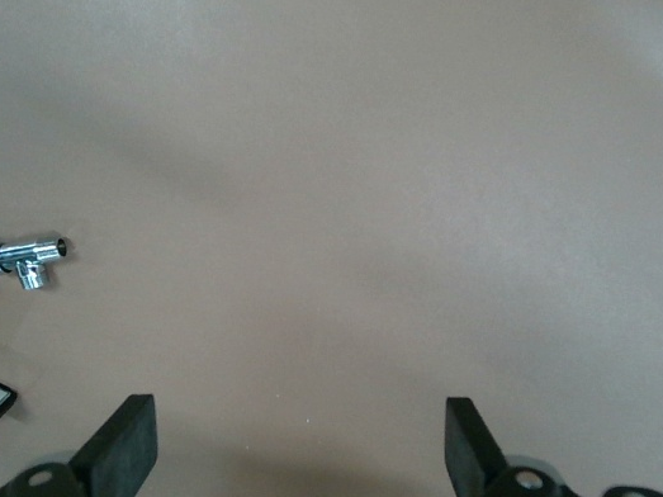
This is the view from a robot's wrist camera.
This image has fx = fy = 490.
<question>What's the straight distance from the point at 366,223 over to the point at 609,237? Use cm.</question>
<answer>20.7</answer>
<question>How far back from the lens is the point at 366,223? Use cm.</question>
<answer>40.0</answer>
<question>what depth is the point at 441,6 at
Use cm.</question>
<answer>36.6</answer>
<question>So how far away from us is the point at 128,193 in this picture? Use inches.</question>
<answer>15.2</answer>
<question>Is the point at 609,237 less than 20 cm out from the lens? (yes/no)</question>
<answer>no</answer>
